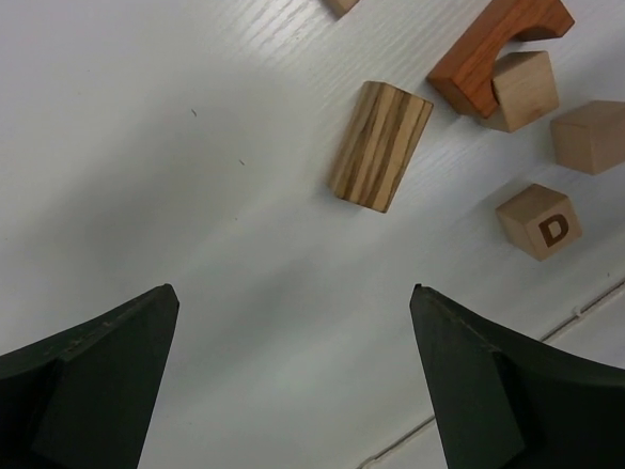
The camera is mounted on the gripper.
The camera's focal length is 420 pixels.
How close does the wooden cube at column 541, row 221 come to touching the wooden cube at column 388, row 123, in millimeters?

About 78 millimeters.

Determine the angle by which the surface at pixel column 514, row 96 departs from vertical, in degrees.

About 89°.

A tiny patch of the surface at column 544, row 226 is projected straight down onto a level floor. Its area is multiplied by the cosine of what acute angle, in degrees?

About 1°.

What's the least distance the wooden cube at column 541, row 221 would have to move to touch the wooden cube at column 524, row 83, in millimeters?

About 48 millimeters.

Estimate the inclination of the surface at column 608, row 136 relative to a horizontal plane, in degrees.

About 0°.

